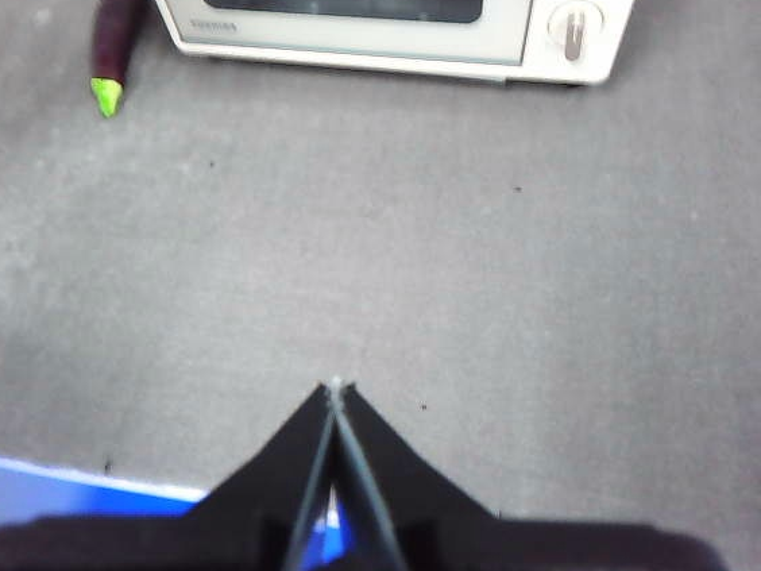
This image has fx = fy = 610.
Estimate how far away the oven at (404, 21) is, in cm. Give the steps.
Real size: about 36.1 cm
Edge pixels: (163, 21), (628, 21)
Size in the image = 628 - 163 = 465 px
Depth = focal length * real size / size in the image = 610 * 36.1 / 465 = 47.4 cm
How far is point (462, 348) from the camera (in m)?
0.407
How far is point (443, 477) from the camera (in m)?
0.091
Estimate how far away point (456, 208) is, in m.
0.460
